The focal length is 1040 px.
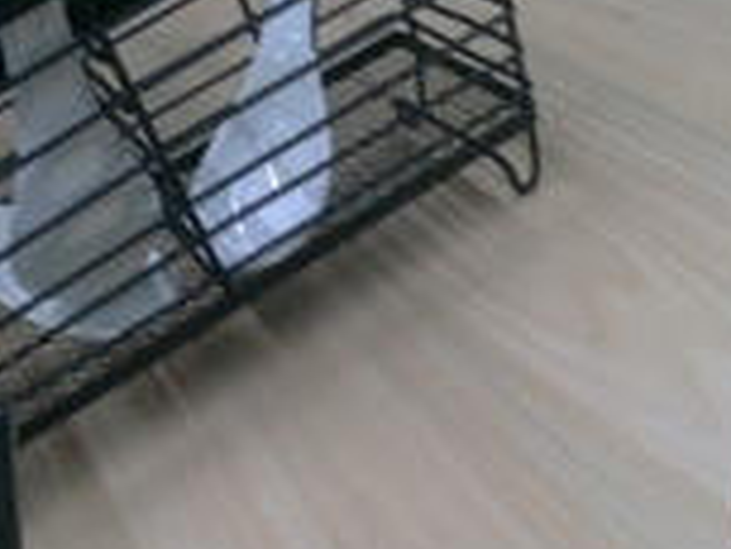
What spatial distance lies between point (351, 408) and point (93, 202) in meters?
0.088

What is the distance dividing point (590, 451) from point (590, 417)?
0.010 metres

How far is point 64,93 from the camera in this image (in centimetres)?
23.8

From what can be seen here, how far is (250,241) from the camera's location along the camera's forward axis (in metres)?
0.289

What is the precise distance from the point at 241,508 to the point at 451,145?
0.141 metres

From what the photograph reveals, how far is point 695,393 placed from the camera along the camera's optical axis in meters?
0.253

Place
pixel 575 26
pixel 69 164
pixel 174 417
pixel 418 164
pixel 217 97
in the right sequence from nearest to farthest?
pixel 69 164
pixel 174 417
pixel 418 164
pixel 575 26
pixel 217 97

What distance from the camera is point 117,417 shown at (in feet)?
1.009

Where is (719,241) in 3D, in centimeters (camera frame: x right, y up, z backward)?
(9.4, 0.8, -29.0)

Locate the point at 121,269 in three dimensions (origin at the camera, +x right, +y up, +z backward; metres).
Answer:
(-0.063, 0.001, -0.268)

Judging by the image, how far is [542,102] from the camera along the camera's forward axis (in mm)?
365

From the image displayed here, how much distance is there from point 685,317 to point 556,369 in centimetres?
3.5

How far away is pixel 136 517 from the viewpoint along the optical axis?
27.4 cm

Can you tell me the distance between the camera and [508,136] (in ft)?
1.000

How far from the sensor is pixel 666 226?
0.985ft

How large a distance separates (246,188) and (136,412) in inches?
2.96

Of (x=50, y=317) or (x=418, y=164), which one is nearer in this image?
(x=50, y=317)

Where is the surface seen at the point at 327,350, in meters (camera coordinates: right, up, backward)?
(-0.011, -0.022, -0.302)

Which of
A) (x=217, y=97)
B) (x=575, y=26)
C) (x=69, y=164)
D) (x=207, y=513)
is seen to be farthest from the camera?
(x=217, y=97)

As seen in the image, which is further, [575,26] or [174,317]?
[575,26]

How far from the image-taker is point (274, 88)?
11.81 inches

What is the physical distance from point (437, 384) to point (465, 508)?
43mm
